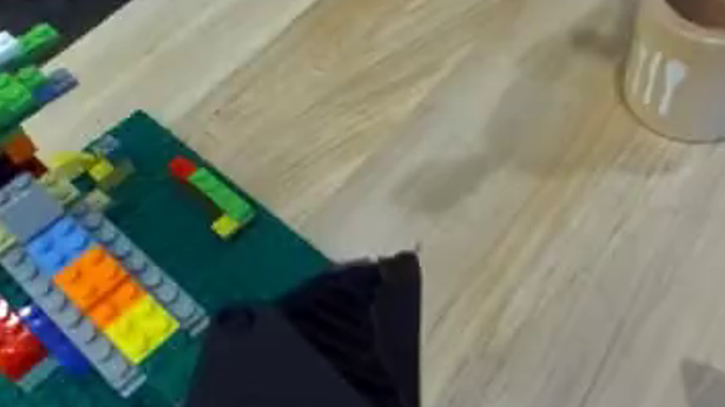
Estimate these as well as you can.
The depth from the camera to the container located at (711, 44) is 27.5 cm.
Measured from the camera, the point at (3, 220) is 23.7 cm away.
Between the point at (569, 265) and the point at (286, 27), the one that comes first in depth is the point at (569, 265).
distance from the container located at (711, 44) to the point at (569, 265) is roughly 9.9 cm
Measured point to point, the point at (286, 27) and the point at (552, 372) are 22.6 cm apart.
